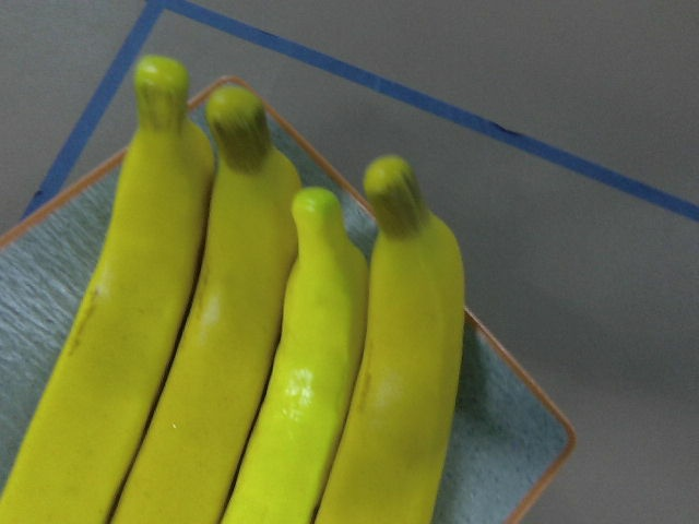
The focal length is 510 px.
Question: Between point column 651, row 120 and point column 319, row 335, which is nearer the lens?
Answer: point column 319, row 335

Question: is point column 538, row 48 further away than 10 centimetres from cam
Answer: yes

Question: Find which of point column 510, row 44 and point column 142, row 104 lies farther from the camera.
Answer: point column 510, row 44

